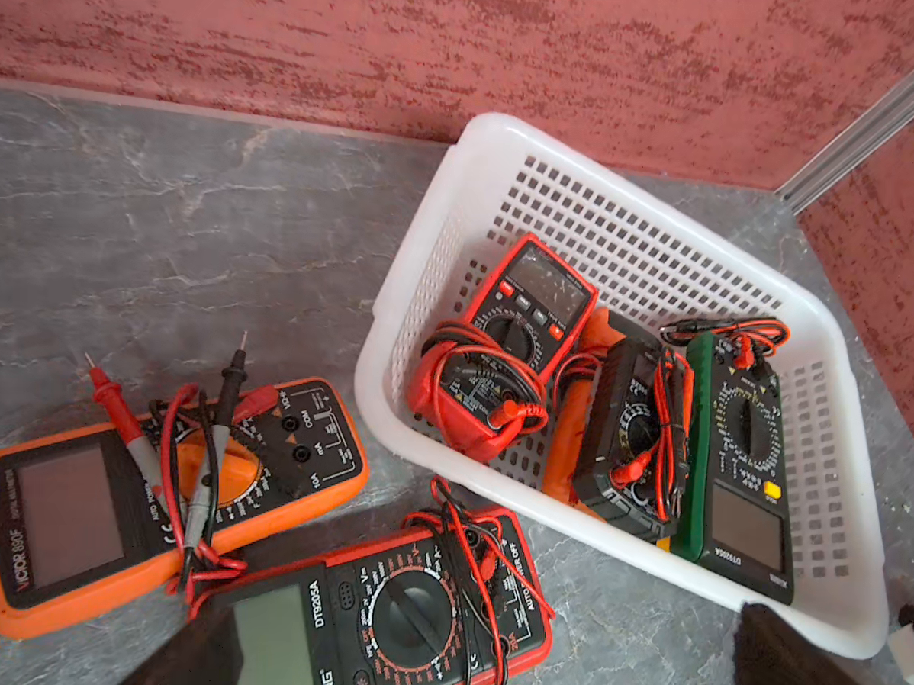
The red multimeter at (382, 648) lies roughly 20.6 centimetres from the fingertips.
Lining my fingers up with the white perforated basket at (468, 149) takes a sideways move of 0.9 centimetres left.
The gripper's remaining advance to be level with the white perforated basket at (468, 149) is 31.0 centimetres.
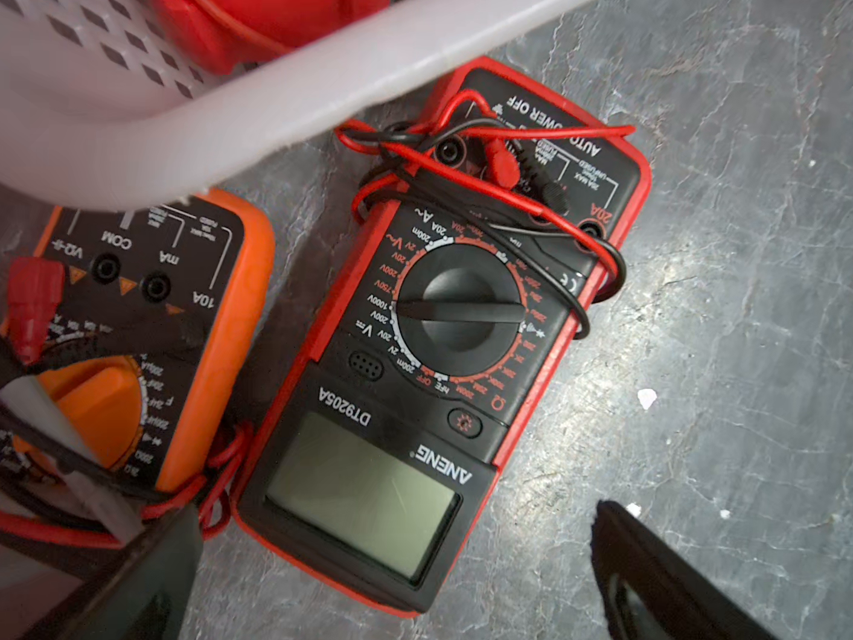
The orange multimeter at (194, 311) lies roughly 9.0 centimetres from the fingertips.
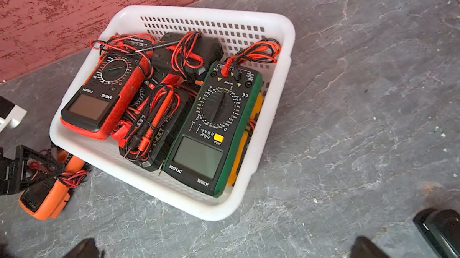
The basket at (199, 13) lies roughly 37.2 centimetres from the fingertips.
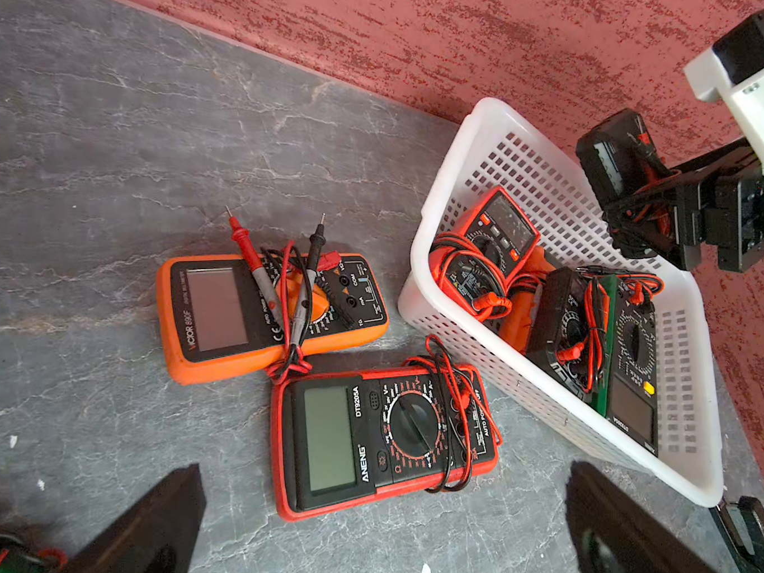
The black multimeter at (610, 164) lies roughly 32.3 centimetres from the fingertips.
